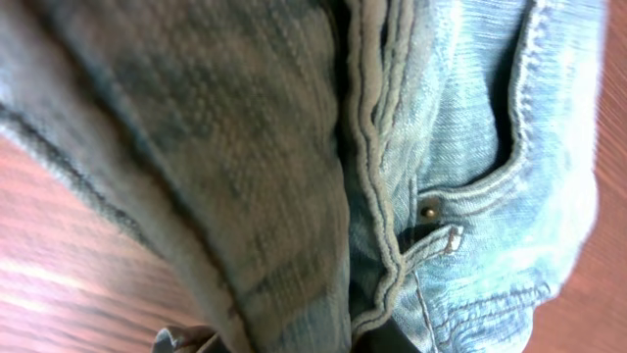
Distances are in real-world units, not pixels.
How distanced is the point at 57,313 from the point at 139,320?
3.9 cm

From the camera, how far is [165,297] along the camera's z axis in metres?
0.18

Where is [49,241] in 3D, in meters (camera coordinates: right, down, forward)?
(-0.129, 0.033, 0.155)

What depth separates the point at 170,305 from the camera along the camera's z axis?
18.0cm

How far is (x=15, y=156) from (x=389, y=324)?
0.17 meters

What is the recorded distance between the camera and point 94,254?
16.2cm

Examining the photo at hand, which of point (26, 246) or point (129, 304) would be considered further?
point (129, 304)

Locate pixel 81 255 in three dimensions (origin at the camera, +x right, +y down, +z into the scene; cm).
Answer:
(-11.7, 4.1, 16.1)

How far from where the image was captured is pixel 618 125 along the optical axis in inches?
9.94

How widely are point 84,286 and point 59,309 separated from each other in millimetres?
17

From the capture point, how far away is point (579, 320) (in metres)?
0.30

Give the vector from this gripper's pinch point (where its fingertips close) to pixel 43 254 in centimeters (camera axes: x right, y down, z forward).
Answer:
(-13.2, 0.4, 6.1)

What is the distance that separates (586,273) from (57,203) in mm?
401

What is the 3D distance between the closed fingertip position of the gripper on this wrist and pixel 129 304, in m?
0.13

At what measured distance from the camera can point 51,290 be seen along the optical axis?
0.16 m

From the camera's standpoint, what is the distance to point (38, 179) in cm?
14.8

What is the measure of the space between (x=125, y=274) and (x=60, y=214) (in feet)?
0.14

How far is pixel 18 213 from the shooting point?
14.9cm

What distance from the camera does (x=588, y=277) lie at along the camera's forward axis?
28.7 centimetres

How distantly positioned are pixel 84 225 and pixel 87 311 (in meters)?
0.05

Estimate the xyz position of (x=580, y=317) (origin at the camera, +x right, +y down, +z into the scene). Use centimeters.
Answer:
(25.5, 13.4, 29.7)
